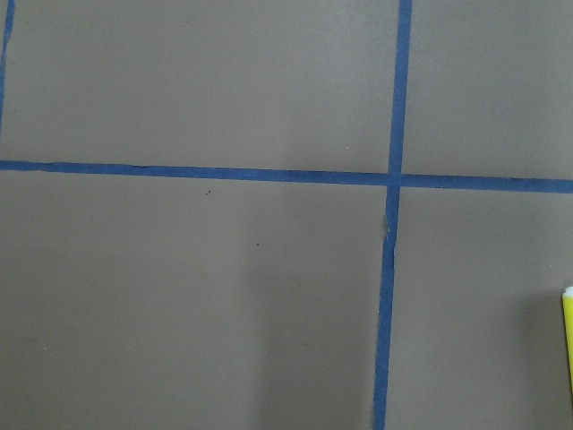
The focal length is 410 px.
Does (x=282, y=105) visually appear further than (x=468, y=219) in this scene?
Yes

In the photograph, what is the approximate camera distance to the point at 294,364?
1.130 ft

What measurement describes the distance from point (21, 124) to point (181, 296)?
0.811 ft

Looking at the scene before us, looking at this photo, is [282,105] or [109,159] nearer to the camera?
[282,105]

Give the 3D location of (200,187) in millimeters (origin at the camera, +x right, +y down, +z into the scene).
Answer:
(-79, -23, 374)

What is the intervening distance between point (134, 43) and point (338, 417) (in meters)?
0.384

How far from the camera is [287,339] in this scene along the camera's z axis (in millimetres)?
347

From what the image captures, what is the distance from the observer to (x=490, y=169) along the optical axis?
32.0 centimetres

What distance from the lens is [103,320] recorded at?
38.7cm

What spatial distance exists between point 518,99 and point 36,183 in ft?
1.458

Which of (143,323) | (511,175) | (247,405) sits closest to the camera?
(511,175)

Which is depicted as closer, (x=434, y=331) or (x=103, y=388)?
(x=434, y=331)

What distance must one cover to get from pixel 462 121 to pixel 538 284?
13.6 cm

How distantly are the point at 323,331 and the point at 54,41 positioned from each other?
39.0 centimetres

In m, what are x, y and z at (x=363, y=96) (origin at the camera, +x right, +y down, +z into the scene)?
(0.063, -0.098, 0.346)

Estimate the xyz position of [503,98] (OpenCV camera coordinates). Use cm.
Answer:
(16.8, -8.9, 32.1)

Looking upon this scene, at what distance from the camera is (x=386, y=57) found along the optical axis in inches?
13.53

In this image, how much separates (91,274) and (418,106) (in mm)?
331

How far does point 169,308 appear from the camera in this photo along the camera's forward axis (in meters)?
0.373

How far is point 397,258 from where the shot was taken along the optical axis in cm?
33.2

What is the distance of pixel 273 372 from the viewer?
34.8cm

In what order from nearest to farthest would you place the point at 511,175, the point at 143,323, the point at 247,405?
1. the point at 511,175
2. the point at 247,405
3. the point at 143,323

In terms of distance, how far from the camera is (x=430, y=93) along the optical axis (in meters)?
0.334
